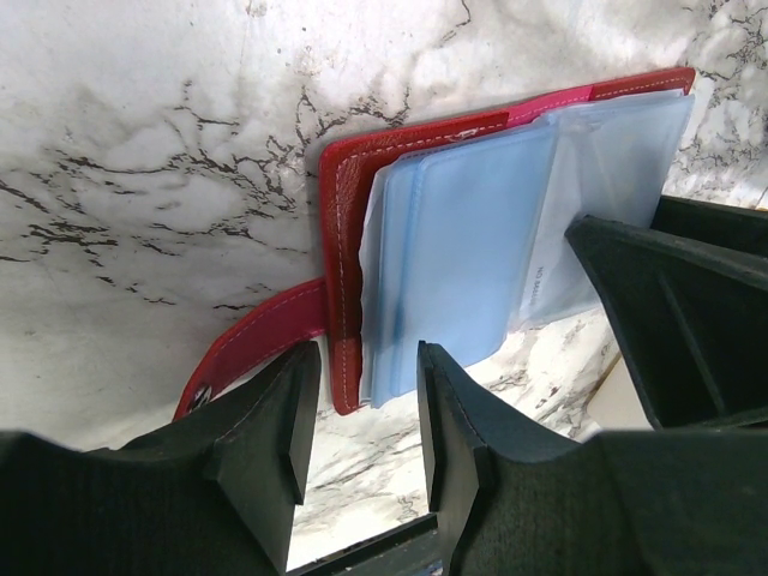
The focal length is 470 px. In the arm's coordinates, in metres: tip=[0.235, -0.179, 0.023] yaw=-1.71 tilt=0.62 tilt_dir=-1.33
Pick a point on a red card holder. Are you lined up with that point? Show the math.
Red card holder: pixel (324, 305)
Going straight down, the gripper lands at: (358, 344)
Gap right in the image: about -0.008 m
Gap up in the image: about 0.017 m
Image right, in the arm's axes = (cos(yaw), sin(yaw)) = (cos(-1.71), sin(-1.71)) = (-0.139, -0.990)
Image up, in the arm's axes = (-sin(yaw), cos(yaw)) = (0.990, -0.139)
Move = gap right * image right + gap up * image up = -0.008 * (-0.139, -0.990) + 0.017 * (0.990, -0.139) = (0.018, 0.006) m
New position = tip + move = (0.235, -0.179) + (0.018, 0.006) = (0.253, -0.173) m
Length of the move = sqrt(0.018^2 + 0.006^2) = 0.019 m
Lined up (within 0.02 m)? 0.019 < 0.02, so yes
